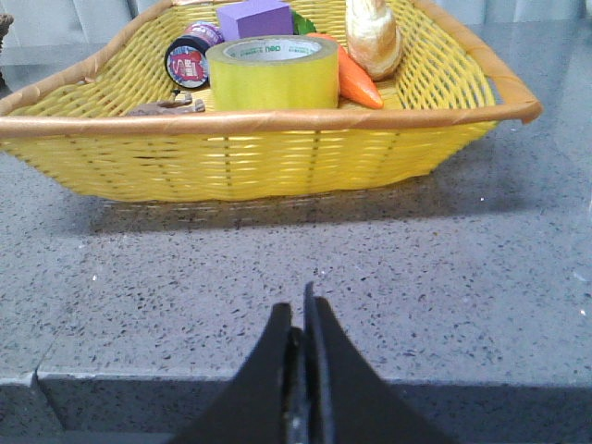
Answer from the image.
3D dist the small patterned black-red-white roll at (189, 59) to the surface at (132, 43):
0.055 meters
toy carrot pixel:
(357, 79)
the purple block camera distance:
0.456 meters
nearer of the surface at (116, 66) and the surface at (501, 301):
the surface at (501, 301)
